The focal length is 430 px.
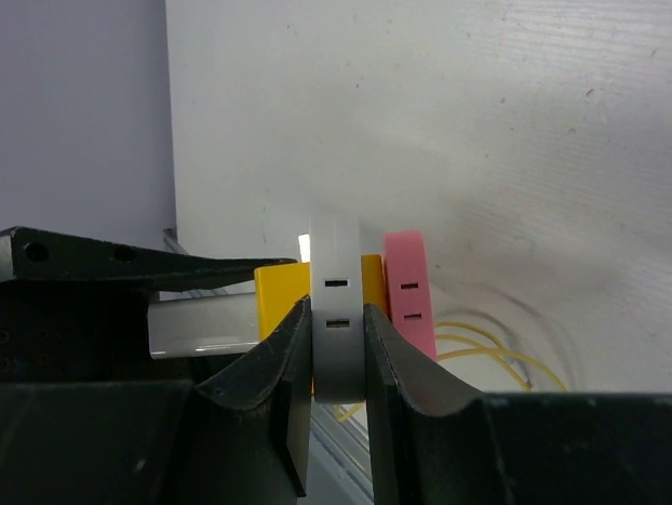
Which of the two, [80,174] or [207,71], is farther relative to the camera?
[80,174]

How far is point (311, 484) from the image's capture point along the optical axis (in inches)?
18.98

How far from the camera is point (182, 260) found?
0.199 meters

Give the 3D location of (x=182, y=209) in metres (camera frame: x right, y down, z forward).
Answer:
(-0.232, -0.065, 0.646)

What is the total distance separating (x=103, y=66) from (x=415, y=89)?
477mm

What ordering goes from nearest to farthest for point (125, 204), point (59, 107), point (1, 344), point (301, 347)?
point (301, 347)
point (1, 344)
point (59, 107)
point (125, 204)

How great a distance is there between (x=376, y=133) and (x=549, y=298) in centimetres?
16.2

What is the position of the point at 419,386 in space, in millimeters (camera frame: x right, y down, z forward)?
(16, 26, 80)

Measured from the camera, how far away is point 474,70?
0.785ft

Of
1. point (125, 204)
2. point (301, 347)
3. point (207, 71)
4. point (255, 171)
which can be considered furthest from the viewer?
point (125, 204)

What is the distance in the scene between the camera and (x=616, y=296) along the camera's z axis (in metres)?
0.204

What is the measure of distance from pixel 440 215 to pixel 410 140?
0.055 metres

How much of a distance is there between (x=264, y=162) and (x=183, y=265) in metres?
0.257

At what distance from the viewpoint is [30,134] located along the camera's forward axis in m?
0.540

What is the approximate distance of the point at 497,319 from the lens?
0.258m

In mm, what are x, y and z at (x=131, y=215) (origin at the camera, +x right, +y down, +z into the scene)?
(-316, -57, 660)

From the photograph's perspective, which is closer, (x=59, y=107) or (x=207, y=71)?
(x=207, y=71)

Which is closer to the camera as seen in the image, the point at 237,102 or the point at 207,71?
the point at 237,102

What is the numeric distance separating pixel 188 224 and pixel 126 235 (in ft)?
0.366

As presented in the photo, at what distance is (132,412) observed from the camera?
40 mm

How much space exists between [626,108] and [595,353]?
0.395ft

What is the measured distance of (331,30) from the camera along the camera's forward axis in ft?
1.059

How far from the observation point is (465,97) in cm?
24.7
